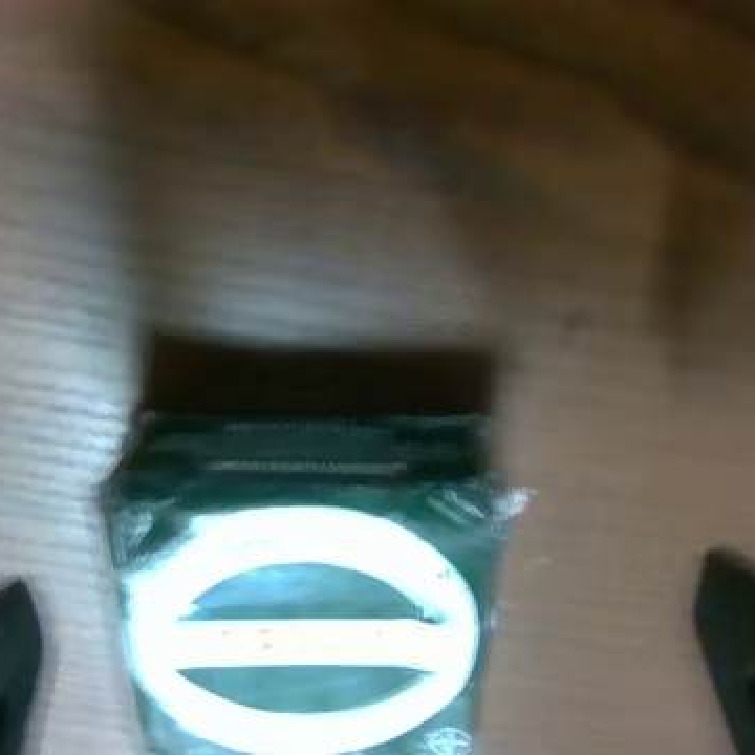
What's the distance from the claw tips to the teal packet? Report lengths in centimetres.
=> About 1.4 cm
